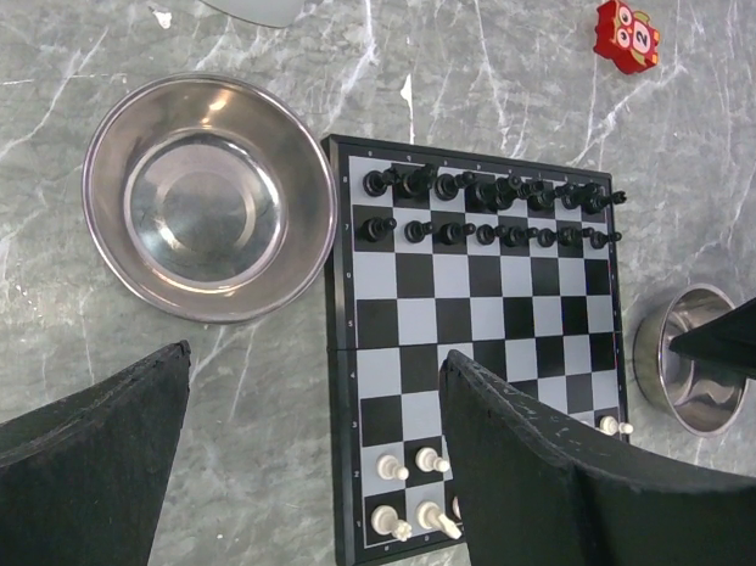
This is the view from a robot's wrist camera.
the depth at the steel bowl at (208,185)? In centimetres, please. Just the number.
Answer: 32.1
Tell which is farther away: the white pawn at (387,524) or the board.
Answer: board
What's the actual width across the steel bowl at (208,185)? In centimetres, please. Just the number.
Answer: 13.8
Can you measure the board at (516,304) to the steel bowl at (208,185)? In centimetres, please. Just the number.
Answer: 24.5
